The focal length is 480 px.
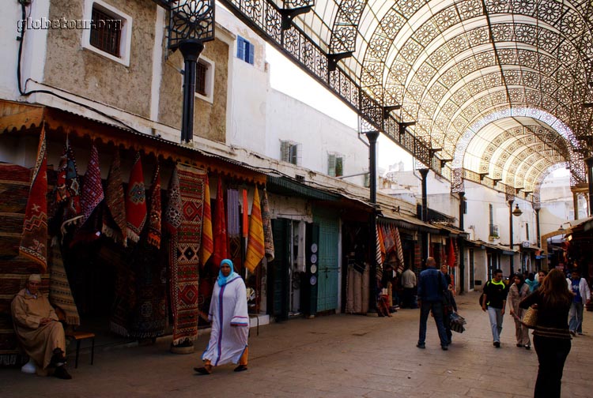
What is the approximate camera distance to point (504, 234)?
40844mm

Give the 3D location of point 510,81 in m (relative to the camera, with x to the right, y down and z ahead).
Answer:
(9.85, -5.41, 22.05)

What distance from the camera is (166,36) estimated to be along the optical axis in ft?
31.6

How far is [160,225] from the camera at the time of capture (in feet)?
21.2

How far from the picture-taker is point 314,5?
10125 millimetres

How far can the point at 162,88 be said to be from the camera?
31.3ft

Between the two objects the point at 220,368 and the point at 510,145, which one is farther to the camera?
the point at 510,145

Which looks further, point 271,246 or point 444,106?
point 444,106

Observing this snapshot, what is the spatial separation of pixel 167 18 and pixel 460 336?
29.2ft

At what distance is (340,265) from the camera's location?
1390 centimetres

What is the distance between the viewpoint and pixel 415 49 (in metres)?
16.4

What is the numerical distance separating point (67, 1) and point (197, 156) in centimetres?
353

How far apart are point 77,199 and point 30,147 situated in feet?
4.23

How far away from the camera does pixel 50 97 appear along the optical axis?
7305mm

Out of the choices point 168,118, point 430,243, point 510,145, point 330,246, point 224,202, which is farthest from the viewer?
point 510,145

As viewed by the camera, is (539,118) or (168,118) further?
(539,118)

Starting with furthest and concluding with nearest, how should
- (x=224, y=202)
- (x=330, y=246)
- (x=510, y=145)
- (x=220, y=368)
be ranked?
(x=510, y=145) → (x=330, y=246) → (x=224, y=202) → (x=220, y=368)

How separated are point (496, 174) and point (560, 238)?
17450 mm

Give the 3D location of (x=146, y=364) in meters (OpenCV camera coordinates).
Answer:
(-1.99, 2.20, 6.37)

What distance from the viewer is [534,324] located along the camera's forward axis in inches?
187

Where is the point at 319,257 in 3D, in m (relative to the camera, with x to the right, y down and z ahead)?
(0.61, 1.53, 12.59)

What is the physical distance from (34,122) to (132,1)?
479cm

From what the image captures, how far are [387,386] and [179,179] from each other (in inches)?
152
